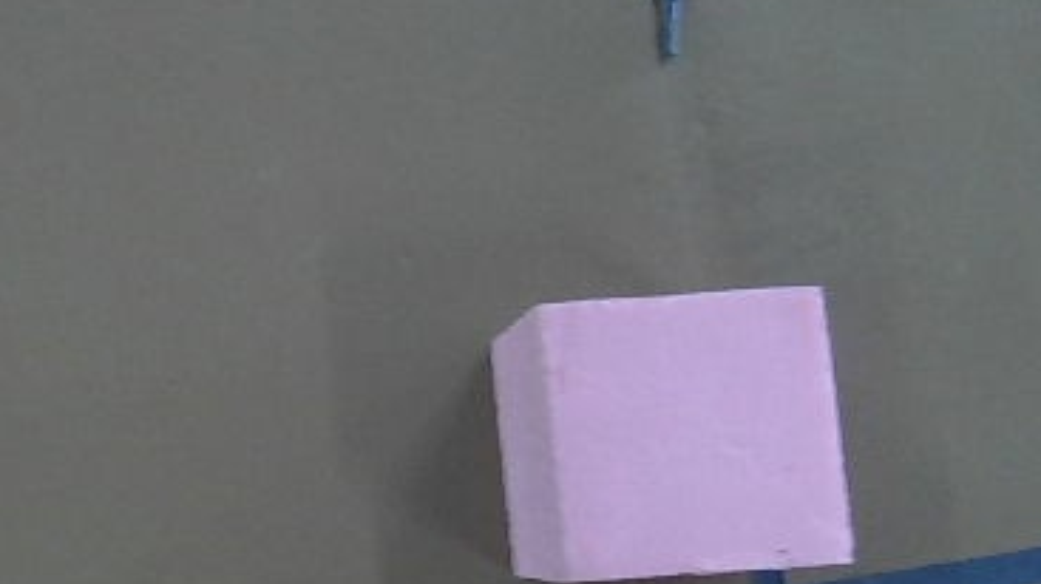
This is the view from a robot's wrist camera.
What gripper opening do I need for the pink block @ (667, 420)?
Approx. 3.0 inches.

